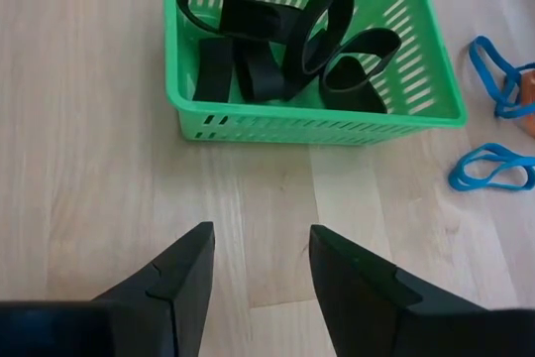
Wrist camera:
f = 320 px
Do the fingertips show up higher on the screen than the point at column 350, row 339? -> Yes.
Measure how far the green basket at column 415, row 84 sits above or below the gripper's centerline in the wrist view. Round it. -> That's 0.04 m up, gripper frame.
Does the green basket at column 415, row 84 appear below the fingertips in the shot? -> No.
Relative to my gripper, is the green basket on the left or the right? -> Right.
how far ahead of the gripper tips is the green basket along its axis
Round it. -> 0.10 m forward.
